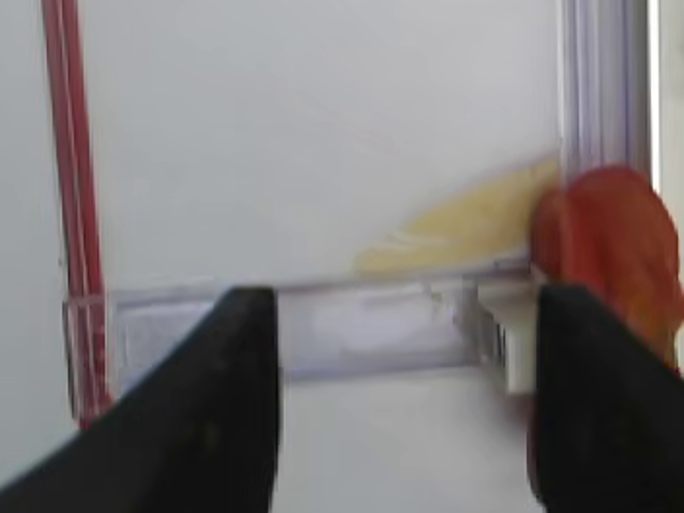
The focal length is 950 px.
| depth at the tomato slices at (x=609, y=259) | 28.5 cm |
| side offset the tomato slices at (x=609, y=259) | Right by 6.3 cm |
